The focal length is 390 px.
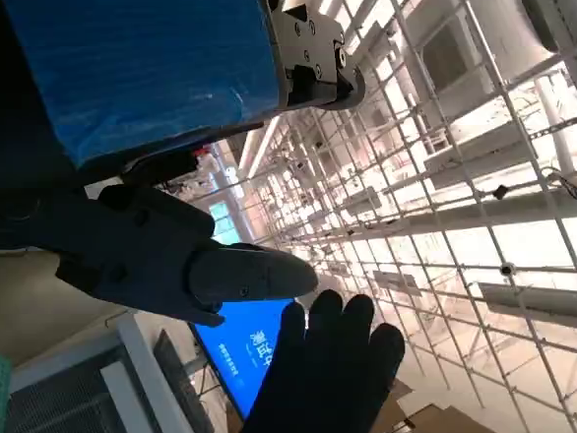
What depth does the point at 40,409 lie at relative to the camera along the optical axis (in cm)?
109.7

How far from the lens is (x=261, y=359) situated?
4.199 ft

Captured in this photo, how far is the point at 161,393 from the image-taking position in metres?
1.035

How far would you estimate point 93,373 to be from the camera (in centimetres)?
113.3

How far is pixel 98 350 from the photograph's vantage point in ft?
3.738

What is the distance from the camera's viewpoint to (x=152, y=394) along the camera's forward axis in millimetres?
1030

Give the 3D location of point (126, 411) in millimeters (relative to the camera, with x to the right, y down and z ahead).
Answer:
(-432, 522, 1014)

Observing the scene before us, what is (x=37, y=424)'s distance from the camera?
1087 mm

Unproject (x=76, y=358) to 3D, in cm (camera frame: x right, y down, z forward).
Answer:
(-62.4, 41.9, 112.1)

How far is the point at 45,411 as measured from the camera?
1.100m

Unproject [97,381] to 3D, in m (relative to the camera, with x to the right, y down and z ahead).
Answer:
(-0.568, 0.492, 1.134)

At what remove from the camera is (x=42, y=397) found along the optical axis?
3.629ft
